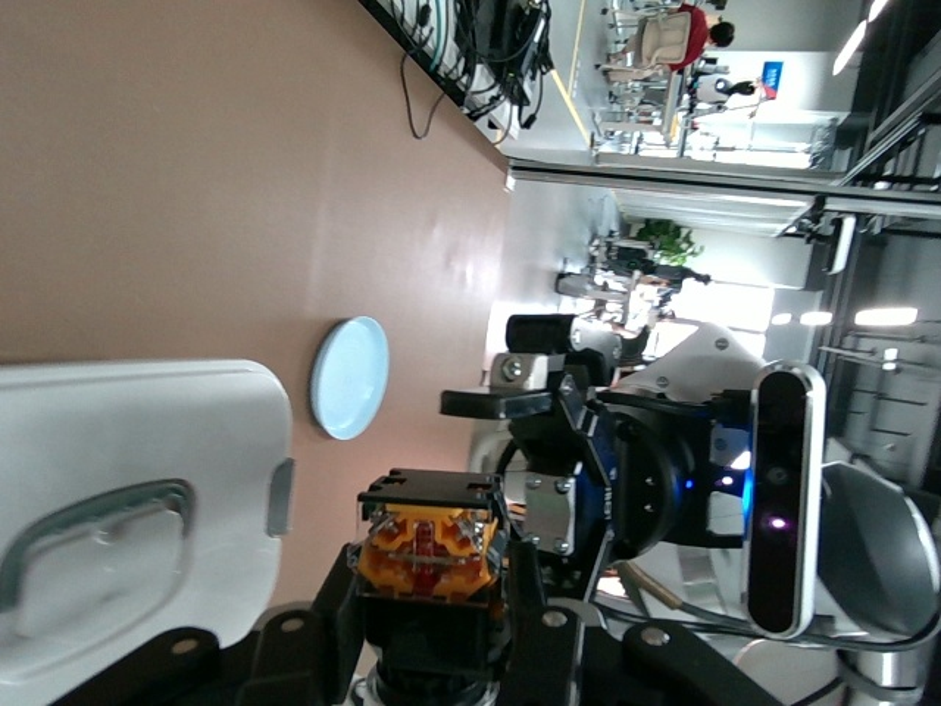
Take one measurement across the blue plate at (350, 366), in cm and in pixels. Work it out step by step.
Actual span: about 18.5 cm
Edge pixels: (334, 437), (364, 316)
Span in pixels = sqrt((364 - 334)^2 + (437 - 316)^2) = 125 px
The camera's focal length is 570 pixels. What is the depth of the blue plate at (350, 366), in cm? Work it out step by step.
Depth = focal length * actual span / span in pixels = 570 * 18.5 / 125 = 84.4 cm
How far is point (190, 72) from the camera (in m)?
0.506
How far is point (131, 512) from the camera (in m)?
0.353
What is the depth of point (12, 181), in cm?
39.1
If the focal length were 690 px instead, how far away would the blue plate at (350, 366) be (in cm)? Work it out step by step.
Depth = focal length * actual span / span in pixels = 690 * 18.5 / 125 = 102.1 cm
